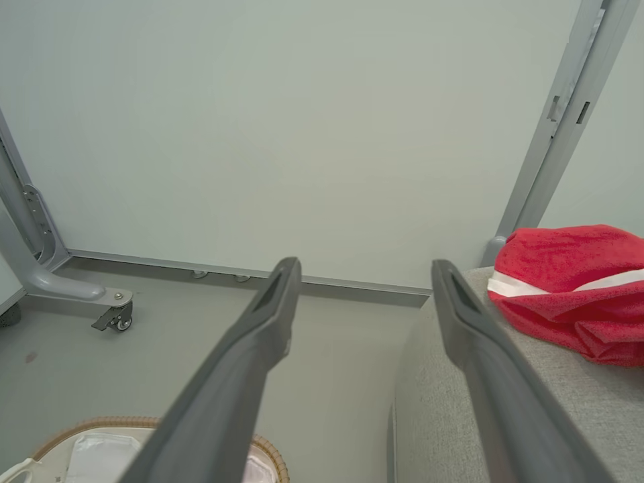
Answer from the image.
* **the wall posts at 565,113 depth (inches):** 20
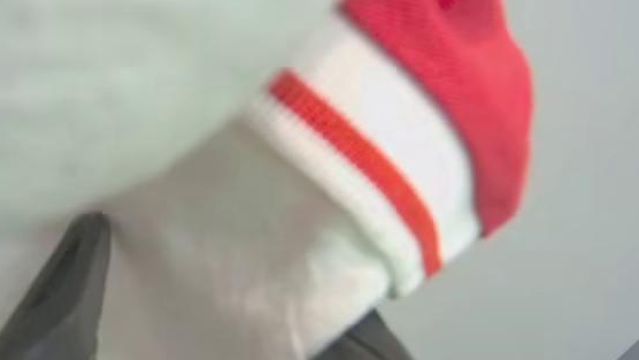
* **the point at 526,303 depth (inches):** 25
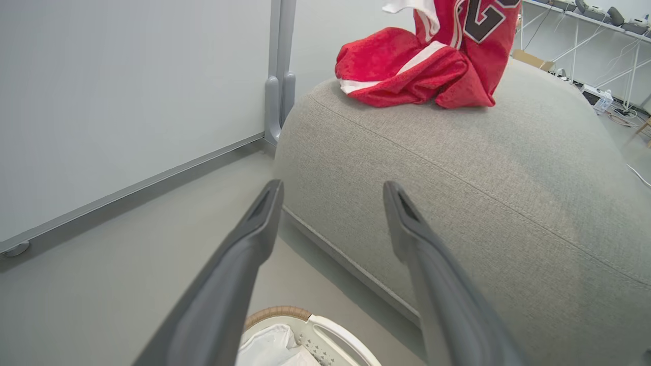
* **the white-sleeved jersey at 485,35 depth (inches):** 12
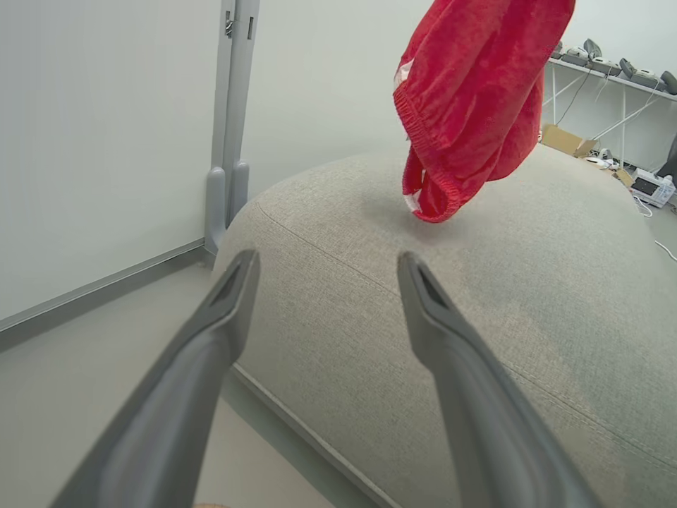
* **the pale partition wall at 41,140 depth (inches):** 15
